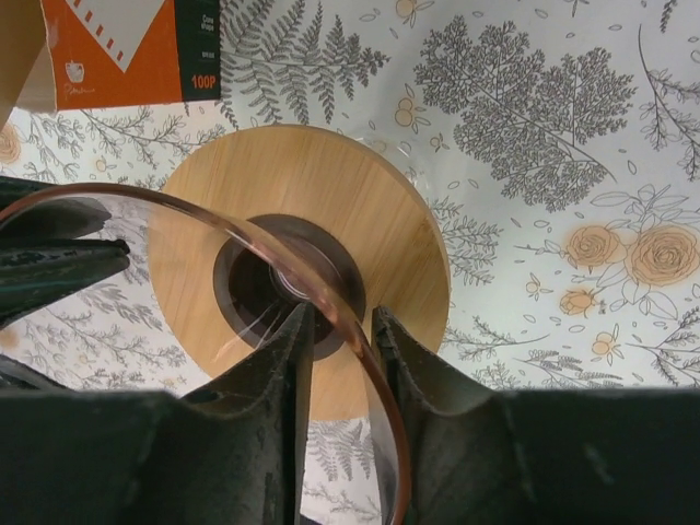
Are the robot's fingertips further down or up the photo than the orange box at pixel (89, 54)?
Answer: down
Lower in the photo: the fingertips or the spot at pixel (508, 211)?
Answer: the fingertips
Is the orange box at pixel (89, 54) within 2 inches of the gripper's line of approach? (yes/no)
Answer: no
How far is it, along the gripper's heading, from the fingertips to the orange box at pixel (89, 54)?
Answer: 109 millimetres
